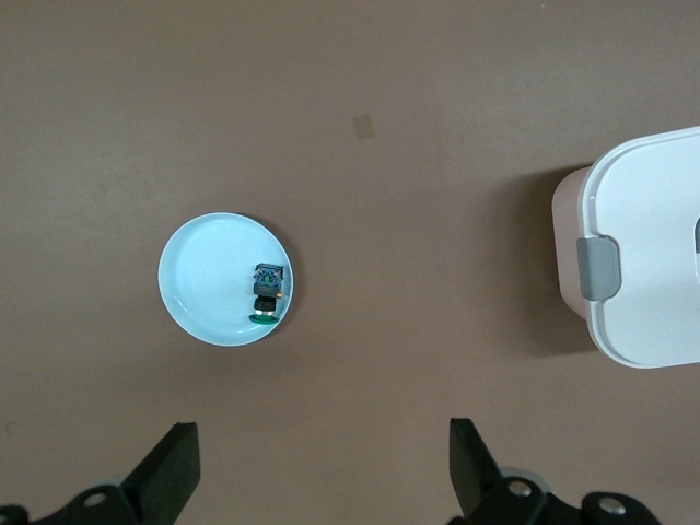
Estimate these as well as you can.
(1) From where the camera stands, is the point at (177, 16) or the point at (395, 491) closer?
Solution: The point at (177, 16)
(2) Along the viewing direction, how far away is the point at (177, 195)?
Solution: About 57.5 cm
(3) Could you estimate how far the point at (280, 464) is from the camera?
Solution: About 63.9 cm
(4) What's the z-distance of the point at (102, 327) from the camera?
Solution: About 61.0 cm
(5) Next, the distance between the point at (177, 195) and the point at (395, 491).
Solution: About 53.8 cm
